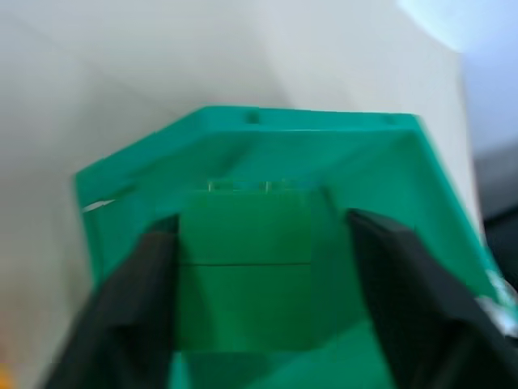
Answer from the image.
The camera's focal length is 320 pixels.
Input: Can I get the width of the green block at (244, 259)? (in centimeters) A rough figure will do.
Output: 3 centimeters.
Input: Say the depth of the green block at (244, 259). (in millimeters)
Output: 86 millimeters.
